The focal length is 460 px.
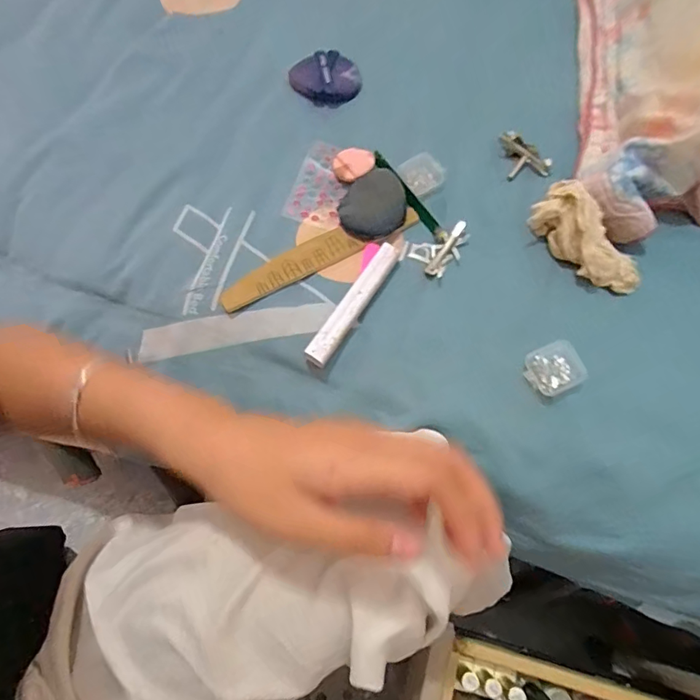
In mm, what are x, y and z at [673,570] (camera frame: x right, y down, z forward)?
(239, 163, 331)

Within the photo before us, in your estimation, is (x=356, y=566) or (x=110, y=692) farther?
(x=110, y=692)

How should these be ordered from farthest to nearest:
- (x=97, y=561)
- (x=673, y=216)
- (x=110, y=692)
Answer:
(x=673, y=216), (x=97, y=561), (x=110, y=692)

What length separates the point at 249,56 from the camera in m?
0.494

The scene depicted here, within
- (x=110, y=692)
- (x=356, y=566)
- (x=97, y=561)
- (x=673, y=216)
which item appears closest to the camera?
(x=356, y=566)

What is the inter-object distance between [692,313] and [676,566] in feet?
0.622

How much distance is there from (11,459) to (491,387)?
2.529 feet

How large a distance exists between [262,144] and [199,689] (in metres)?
0.444

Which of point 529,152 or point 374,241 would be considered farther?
point 529,152

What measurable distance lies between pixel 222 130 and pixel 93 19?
8.53 inches

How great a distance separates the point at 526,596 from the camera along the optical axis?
2.139ft

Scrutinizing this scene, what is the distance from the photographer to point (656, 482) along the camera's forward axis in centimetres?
32.2

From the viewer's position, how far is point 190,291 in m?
0.376

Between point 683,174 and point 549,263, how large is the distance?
0.394 ft

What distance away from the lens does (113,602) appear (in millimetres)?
317

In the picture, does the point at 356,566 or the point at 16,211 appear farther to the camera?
the point at 16,211

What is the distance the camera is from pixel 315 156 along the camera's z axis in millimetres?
424

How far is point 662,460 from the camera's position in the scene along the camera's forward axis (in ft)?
1.057

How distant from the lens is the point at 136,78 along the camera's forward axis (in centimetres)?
46.6

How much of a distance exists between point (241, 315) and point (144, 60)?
0.306 metres

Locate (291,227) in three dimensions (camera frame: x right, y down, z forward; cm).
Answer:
(-5.0, -10.3, 39.9)

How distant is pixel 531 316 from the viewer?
0.359 m

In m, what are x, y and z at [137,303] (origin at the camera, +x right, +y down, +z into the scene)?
(-0.175, -0.037, 0.386)
